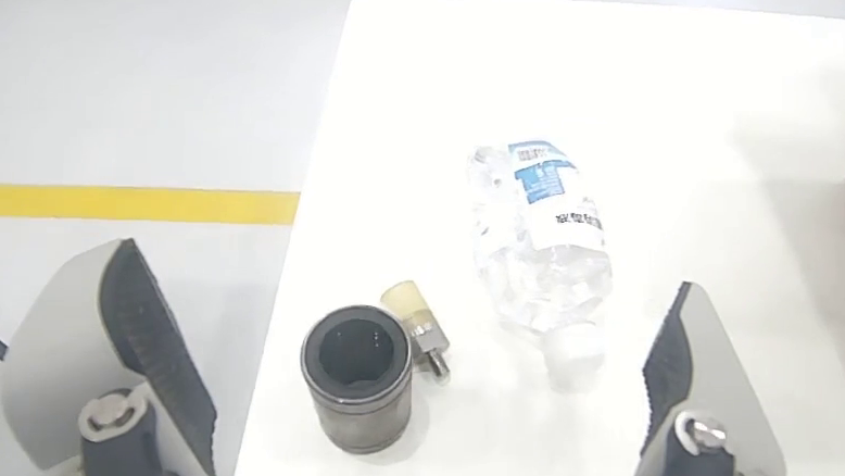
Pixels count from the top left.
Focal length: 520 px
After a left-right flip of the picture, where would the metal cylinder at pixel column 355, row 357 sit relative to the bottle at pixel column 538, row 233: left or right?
Right

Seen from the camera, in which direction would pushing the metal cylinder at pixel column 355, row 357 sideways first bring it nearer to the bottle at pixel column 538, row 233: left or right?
Right

